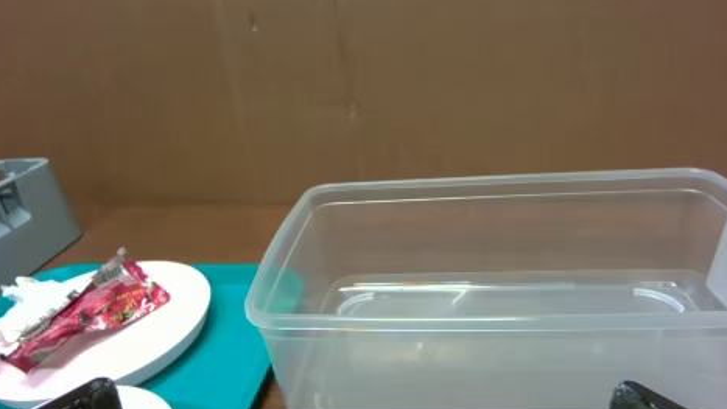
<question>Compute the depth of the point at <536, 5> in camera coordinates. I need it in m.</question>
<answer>0.518 m</answer>
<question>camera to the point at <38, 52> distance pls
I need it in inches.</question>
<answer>25.8 in</answer>
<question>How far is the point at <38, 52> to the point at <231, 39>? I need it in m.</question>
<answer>0.275 m</answer>
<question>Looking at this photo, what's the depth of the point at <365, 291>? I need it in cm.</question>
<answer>44.8 cm</answer>
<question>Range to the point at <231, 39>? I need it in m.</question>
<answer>0.596 m</answer>
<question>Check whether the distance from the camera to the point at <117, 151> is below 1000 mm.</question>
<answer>yes</answer>
